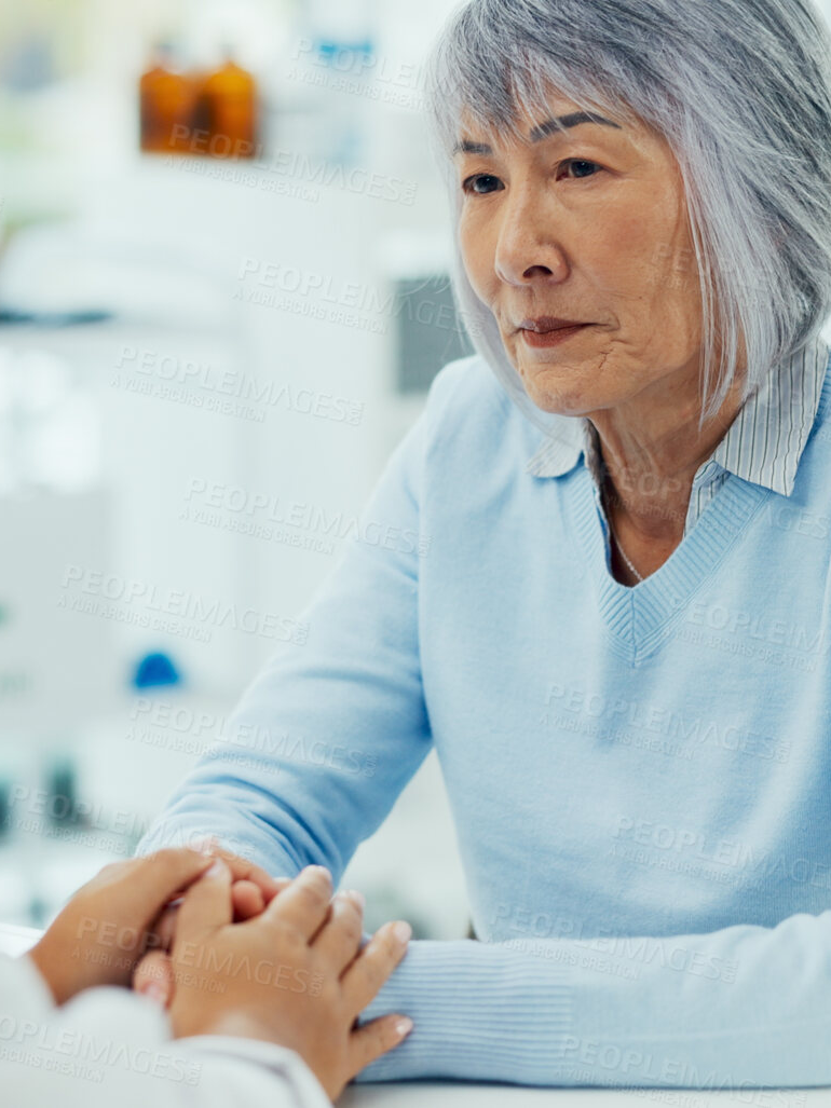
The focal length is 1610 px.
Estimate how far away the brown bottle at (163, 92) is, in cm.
305.9
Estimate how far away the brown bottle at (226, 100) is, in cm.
305.7
